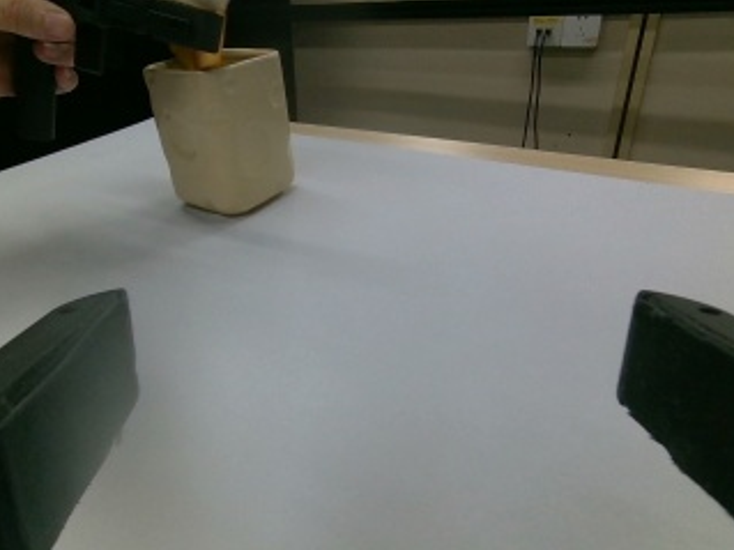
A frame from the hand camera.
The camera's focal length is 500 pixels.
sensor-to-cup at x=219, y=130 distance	33.8 cm.
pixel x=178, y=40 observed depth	29.6 cm.
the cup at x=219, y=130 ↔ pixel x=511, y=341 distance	23.6 cm.
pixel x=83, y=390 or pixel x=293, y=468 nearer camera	Pixel x=83, y=390.
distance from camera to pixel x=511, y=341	24.3 cm.
